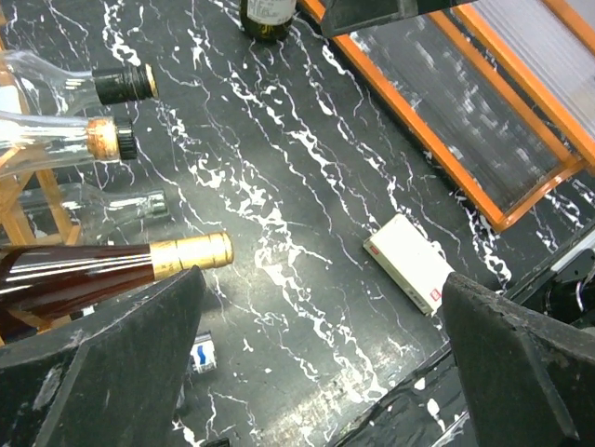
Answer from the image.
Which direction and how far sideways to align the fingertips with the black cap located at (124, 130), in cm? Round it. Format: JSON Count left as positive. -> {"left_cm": 13}
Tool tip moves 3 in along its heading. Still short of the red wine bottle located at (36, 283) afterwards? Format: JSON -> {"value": false}
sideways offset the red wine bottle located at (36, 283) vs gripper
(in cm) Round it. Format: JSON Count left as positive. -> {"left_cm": 19}
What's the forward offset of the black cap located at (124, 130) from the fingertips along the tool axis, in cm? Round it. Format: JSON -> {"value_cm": 13}
